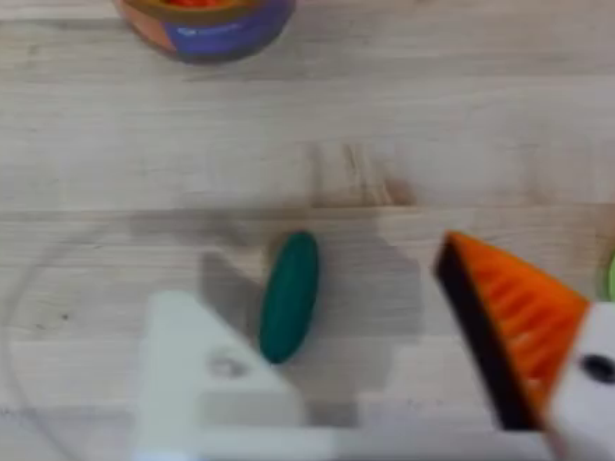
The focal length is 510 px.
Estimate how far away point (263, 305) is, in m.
0.350
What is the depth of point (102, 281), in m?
0.369
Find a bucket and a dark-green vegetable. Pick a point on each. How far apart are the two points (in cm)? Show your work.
Bucket: pixel (206, 21), depth ~ 32.3 cm
Dark-green vegetable: pixel (288, 296), depth ~ 34.0 cm
Difference across the image ~ 18.4 cm
Depth difference = 34.0 - 32.3 = 1.7 cm
Total distance = sqrt(difference across the image**2 + depth difference**2) = sqrt(18.4**2 + 1.7**2) = 18.5 cm
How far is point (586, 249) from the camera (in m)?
0.369
